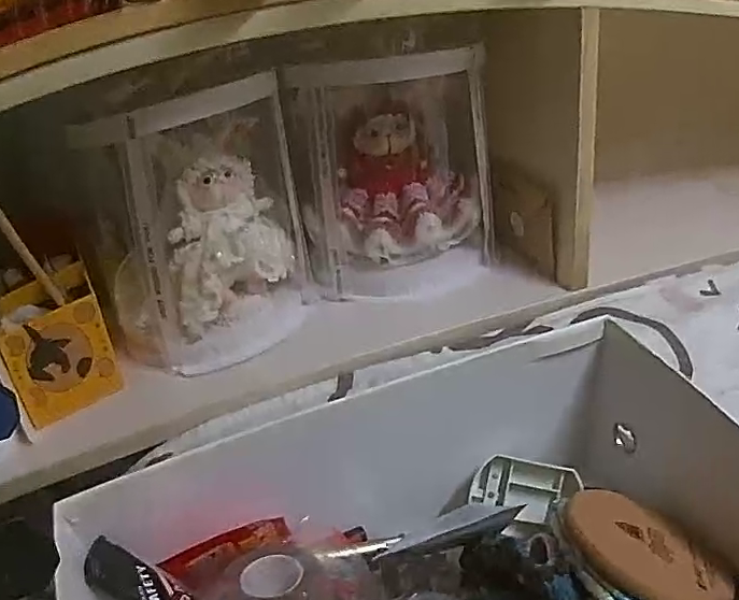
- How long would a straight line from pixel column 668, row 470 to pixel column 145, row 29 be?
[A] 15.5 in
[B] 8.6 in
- A
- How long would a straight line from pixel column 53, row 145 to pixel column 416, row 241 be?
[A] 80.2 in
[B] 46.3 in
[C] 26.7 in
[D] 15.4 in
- D
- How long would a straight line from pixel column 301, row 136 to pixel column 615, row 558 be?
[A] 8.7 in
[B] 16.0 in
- B
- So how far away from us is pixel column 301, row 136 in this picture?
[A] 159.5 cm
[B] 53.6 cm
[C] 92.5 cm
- B
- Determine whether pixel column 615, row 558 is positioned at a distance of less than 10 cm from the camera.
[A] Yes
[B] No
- B
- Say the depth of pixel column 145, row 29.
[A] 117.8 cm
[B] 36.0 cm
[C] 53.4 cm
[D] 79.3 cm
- B
